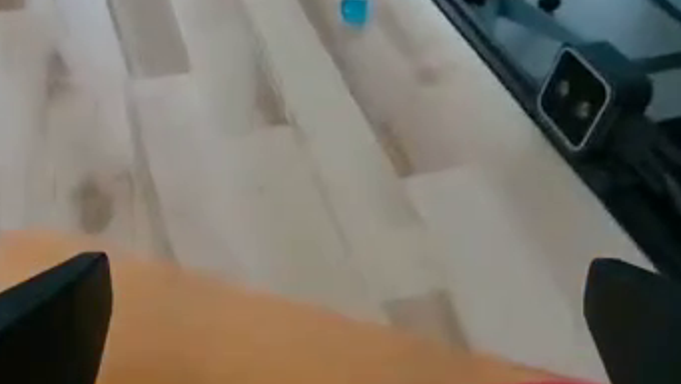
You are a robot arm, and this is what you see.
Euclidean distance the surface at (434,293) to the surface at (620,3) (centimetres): 265.0
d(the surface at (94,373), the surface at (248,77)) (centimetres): 34.3
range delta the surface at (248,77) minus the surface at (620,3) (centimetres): -219.1
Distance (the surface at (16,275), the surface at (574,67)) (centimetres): 31.3
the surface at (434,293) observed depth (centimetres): 31.5
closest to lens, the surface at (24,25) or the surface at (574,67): surface at (574,67)
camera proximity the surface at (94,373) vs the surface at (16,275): surface at (94,373)
